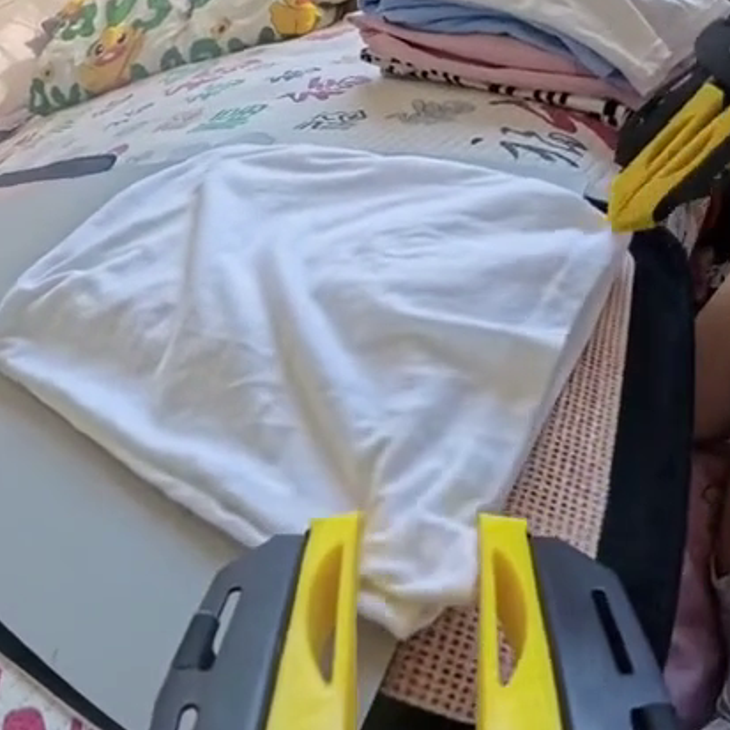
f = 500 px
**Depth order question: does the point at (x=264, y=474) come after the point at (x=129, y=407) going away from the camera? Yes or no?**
No

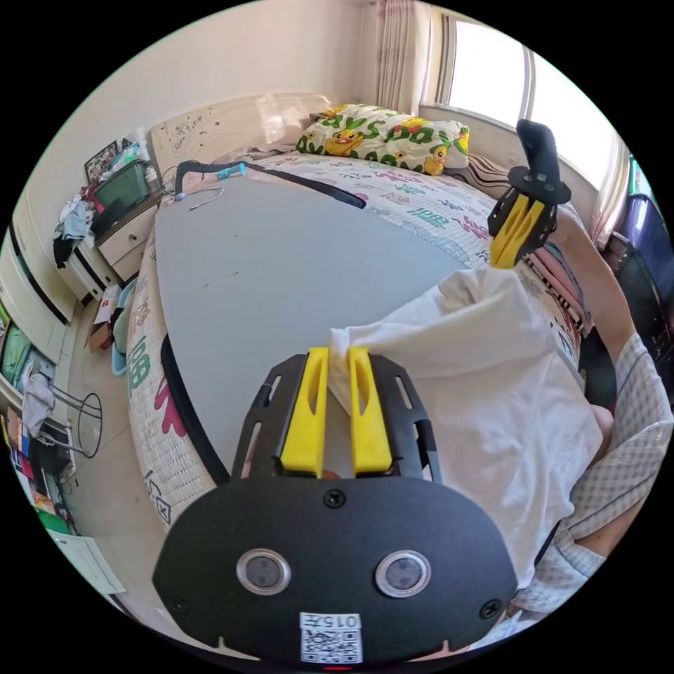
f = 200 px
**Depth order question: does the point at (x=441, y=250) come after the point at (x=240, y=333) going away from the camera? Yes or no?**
Yes

